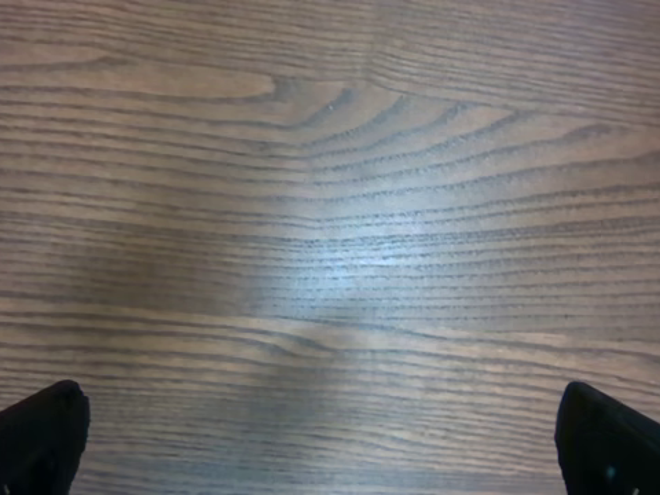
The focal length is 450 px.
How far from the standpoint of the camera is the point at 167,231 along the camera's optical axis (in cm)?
21.9

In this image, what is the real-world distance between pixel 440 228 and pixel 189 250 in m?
0.13

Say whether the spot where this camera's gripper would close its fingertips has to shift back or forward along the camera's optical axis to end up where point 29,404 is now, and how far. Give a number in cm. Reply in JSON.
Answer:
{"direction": "back", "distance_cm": 1.9}

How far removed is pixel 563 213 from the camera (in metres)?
0.25

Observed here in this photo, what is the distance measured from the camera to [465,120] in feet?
0.80

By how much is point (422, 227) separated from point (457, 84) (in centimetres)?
8.1

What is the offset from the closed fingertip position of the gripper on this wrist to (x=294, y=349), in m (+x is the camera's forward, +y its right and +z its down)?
(0.128, -0.014, 0.017)

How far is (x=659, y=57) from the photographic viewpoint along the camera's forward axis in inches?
10.30

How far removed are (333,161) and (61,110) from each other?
138mm

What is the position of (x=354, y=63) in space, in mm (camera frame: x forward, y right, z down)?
(237, 13, -97)

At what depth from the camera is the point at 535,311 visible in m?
0.24

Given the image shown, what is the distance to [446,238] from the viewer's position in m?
0.24

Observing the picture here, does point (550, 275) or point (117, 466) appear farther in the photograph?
point (550, 275)

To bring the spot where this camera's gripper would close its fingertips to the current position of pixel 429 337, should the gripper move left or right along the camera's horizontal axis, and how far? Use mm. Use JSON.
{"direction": "right", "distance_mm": 55}

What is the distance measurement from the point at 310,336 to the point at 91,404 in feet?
0.36

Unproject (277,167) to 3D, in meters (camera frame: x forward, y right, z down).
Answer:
(0.228, -0.027, -0.041)

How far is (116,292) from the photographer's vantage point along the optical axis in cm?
21.4

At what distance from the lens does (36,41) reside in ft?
0.71

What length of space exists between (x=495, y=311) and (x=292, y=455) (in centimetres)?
12.8

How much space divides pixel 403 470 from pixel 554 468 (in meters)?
0.15

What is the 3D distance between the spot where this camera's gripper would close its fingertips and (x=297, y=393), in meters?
0.13

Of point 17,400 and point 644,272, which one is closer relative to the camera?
point 17,400

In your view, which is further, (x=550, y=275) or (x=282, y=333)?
(x=550, y=275)

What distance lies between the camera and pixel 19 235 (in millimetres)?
210

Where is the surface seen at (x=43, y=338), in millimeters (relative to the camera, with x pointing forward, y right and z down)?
(208, -137, 44)
